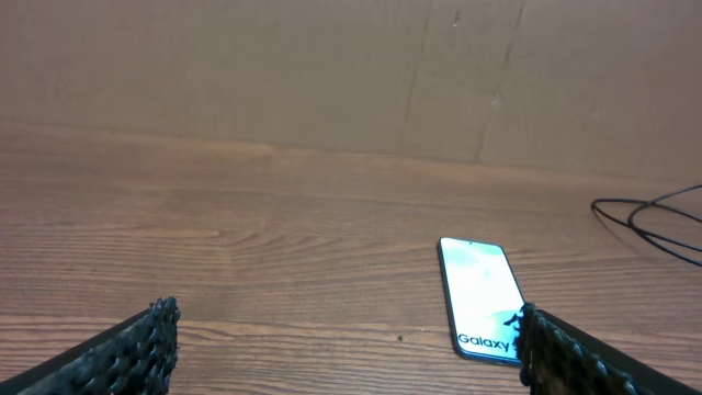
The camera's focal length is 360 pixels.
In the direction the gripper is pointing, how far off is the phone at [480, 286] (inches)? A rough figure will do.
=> 8 inches
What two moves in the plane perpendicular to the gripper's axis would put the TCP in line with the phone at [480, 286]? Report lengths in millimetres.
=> right 128 millimetres; down 162 millimetres
